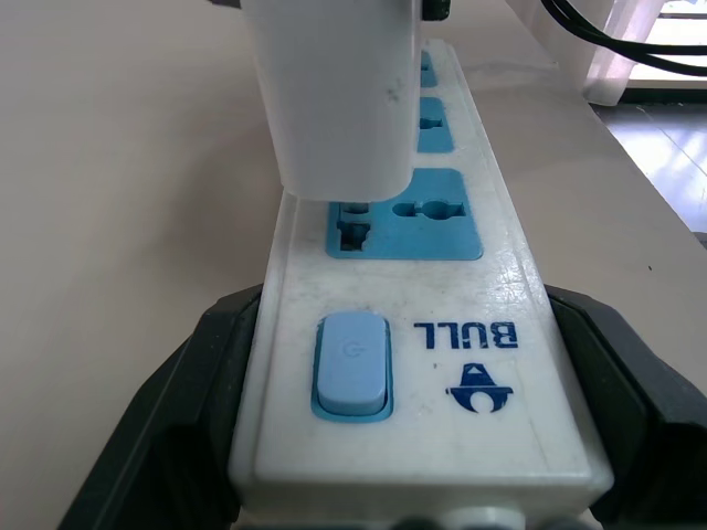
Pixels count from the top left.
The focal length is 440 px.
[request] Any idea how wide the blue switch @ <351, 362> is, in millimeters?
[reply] 13 millimeters
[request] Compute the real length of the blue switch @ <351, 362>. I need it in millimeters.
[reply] 19 millimeters
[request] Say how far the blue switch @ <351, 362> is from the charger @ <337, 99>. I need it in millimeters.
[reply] 41 millimeters
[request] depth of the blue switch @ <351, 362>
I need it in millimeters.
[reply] 72 millimeters
